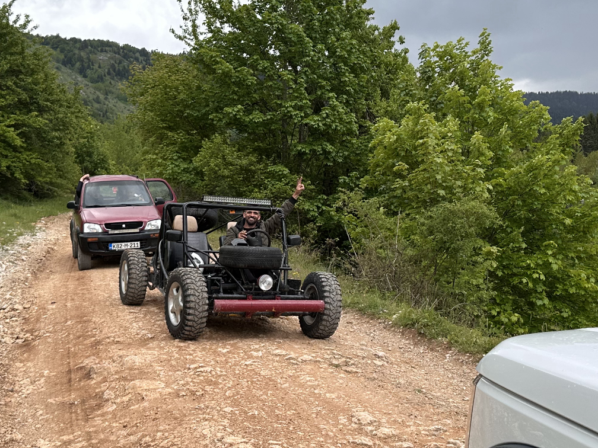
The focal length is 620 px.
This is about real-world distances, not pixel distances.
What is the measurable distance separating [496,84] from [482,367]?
19491 millimetres

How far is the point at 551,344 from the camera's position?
6.41ft

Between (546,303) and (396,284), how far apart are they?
25.9 ft

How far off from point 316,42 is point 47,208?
1592 cm

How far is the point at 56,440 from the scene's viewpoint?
483 cm

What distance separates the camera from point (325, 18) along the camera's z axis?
1846 centimetres

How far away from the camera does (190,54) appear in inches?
813

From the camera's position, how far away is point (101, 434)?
4790 mm

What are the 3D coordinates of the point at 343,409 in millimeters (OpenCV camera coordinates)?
(373, 1564, 5290)

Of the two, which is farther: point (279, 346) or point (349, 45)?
point (349, 45)

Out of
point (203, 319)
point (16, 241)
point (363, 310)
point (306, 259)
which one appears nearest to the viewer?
point (203, 319)

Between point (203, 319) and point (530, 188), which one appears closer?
point (203, 319)

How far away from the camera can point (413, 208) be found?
15.0 meters

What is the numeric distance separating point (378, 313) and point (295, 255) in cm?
474

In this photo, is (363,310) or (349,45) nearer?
(363,310)

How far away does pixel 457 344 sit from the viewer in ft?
26.0

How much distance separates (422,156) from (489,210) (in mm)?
4040

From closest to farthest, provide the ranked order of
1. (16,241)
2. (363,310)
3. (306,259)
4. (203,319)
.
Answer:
1. (203,319)
2. (363,310)
3. (306,259)
4. (16,241)

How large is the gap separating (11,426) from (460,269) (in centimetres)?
842

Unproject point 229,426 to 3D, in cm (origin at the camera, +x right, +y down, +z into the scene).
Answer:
(-53, 153, 473)

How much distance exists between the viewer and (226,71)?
17738 millimetres

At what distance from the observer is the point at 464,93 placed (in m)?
20.7

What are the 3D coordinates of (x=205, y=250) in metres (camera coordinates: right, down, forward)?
(-1.23, 0.34, 8.09)
